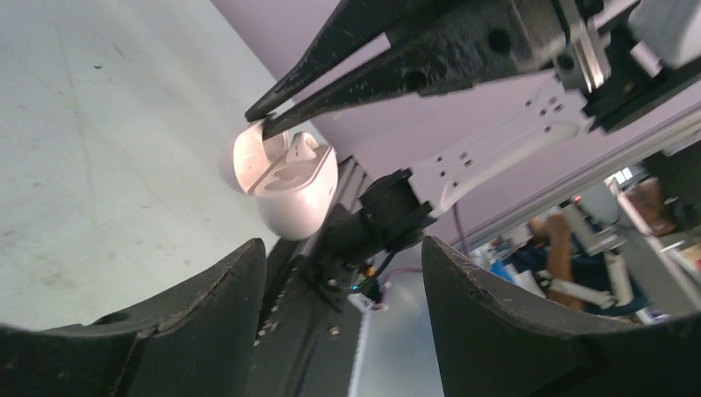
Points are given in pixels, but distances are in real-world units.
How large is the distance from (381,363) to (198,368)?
416 mm

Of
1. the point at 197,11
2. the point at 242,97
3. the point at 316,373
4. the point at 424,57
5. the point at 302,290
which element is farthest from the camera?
the point at 197,11

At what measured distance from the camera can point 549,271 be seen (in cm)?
136.0

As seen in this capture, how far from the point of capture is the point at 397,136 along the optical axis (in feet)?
2.512

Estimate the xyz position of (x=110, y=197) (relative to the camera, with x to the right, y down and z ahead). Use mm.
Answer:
(-191, -1, 295)

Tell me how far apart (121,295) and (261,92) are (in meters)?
0.443

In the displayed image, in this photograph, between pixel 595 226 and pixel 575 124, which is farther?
pixel 595 226

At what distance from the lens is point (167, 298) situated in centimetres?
8.7

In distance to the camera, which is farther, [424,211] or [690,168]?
[690,168]

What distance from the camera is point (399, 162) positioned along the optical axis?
2.586 ft

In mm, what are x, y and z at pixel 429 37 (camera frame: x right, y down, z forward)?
(25, -50, 117)

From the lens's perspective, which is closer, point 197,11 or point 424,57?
point 424,57

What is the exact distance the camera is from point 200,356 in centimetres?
8.6

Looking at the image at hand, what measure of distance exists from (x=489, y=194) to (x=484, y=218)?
2.19 inches

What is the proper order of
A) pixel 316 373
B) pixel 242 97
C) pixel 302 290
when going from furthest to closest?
pixel 242 97 → pixel 302 290 → pixel 316 373

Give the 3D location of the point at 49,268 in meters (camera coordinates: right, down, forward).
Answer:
(-0.190, 0.044, 0.232)

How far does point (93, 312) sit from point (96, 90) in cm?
21.4

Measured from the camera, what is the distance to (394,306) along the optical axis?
571mm

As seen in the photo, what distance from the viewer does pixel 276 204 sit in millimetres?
135

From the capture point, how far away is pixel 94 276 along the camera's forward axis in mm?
252

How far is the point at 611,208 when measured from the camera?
31.62 inches

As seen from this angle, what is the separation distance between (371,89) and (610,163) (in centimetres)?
73.9

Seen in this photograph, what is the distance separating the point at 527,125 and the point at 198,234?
1.149 ft
